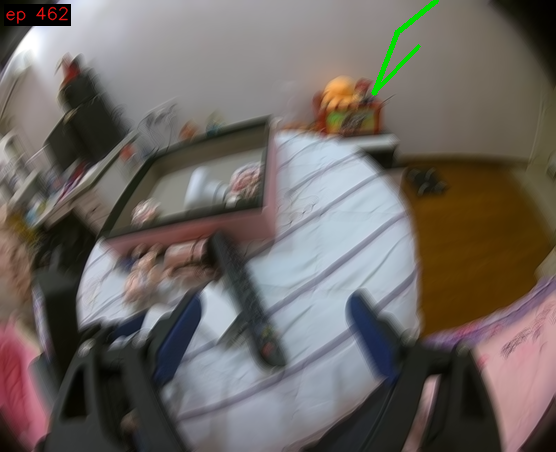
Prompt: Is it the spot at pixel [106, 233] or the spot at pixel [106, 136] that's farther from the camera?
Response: spot at pixel [106, 136]

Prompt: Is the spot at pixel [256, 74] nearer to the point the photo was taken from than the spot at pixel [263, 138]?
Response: nope

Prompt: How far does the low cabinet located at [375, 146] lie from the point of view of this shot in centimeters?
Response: 85.7

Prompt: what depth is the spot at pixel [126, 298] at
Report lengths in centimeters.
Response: 21.3

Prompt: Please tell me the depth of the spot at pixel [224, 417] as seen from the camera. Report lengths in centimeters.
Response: 13.0

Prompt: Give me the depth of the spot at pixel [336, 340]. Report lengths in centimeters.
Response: 15.6

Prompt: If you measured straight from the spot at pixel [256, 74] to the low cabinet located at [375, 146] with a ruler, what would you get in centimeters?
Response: 71.8

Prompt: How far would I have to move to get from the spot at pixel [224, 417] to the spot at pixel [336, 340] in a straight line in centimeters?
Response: 11.7

